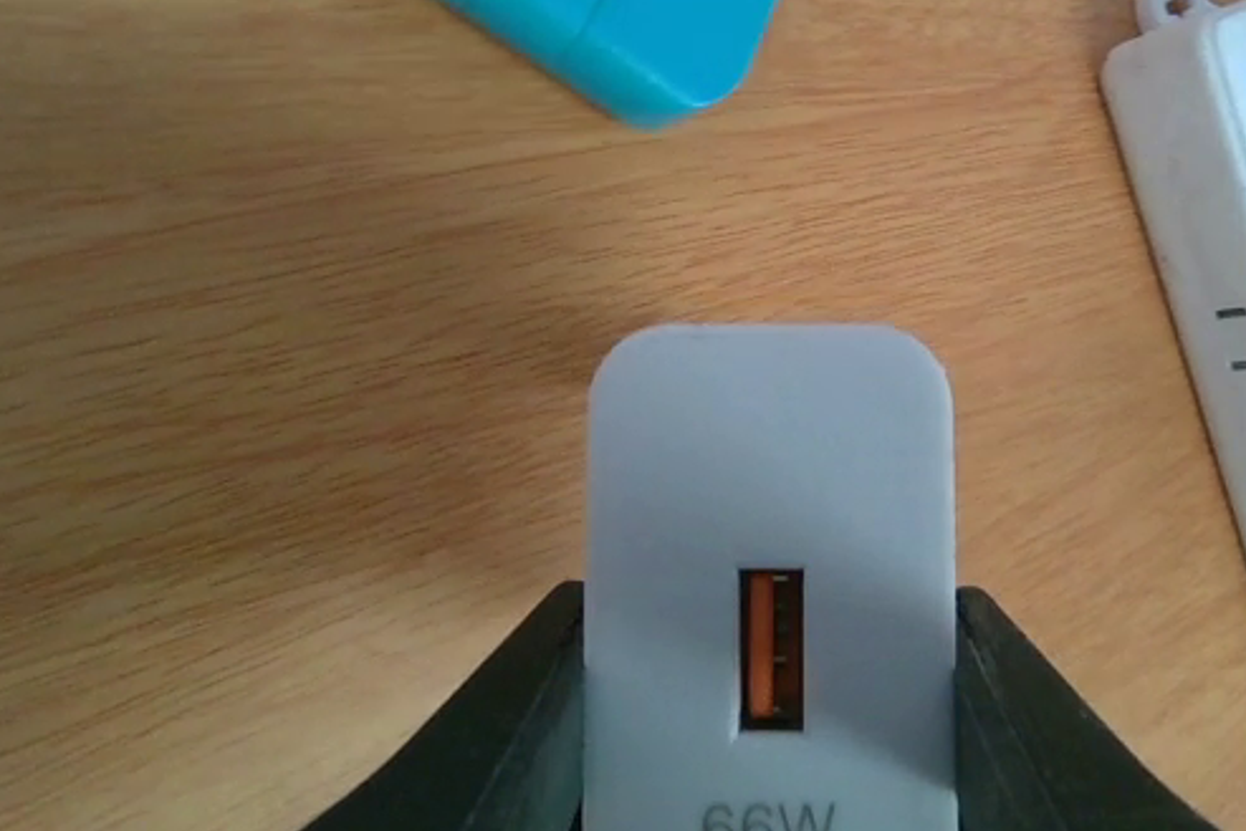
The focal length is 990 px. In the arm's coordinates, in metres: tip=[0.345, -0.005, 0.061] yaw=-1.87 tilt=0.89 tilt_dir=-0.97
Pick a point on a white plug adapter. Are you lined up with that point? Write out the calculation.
White plug adapter: pixel (769, 460)
Spot straight below the gripper: (771, 638)
Gap right in the picture ≈ -0.014 m
Gap up in the picture ≈ 0.016 m
Picture right, in the arm's axes = (cos(yaw), sin(yaw)) = (cos(-1.87), sin(-1.87)) = (-0.295, -0.956)
Picture up, in the arm's axes = (-sin(yaw), cos(yaw)) = (0.956, -0.295)
Move = gap right · picture right + gap up · picture up = -0.014 · (-0.295, -0.956) + 0.016 · (0.956, -0.295) = (0.019, 0.009) m
Target = tip + move = (0.345, -0.005) + (0.019, 0.009) = (0.364, 0.004) m
Distance to move = √(0.019² + 0.009²) = 0.021 m
Lined up (within 0.02 m)? 0.021 ≥ 0.02, so no
